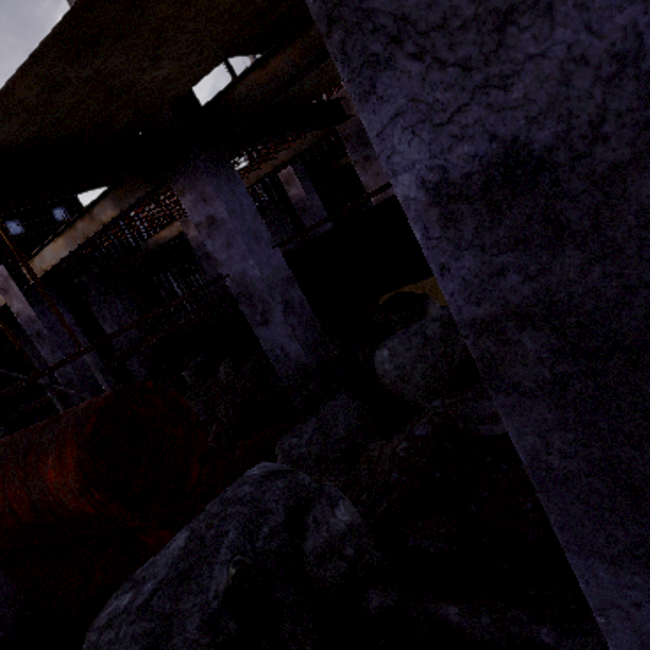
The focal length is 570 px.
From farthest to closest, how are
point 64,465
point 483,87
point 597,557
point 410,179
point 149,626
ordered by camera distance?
point 64,465 > point 149,626 > point 597,557 > point 410,179 > point 483,87

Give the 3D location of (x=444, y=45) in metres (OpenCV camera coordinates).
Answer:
(0.16, -0.37, 0.80)

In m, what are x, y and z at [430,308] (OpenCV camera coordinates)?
(1.69, -0.22, 9.15)

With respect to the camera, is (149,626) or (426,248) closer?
(426,248)

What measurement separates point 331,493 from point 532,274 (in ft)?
8.05

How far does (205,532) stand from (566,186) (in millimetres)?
2614

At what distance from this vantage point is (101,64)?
15.4 ft

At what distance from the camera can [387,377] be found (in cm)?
730

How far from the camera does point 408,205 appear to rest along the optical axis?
2.98 ft

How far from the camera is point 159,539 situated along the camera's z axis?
5460 millimetres

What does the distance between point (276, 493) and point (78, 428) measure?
256 centimetres

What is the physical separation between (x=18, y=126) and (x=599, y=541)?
5.39 meters

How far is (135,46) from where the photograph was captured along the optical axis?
4.71 meters

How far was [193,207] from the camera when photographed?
7.58 m

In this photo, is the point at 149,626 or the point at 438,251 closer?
the point at 438,251

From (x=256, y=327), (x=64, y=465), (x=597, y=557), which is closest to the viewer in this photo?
(x=597, y=557)

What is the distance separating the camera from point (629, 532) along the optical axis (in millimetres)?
940

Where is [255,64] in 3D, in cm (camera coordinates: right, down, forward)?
(-77, -285, 659)

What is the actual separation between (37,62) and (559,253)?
441 cm

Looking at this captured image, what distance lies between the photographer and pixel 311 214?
60.3 ft

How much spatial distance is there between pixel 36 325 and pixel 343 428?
6498mm

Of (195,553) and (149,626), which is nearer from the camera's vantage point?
(149,626)

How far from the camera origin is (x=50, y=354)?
10.5 m
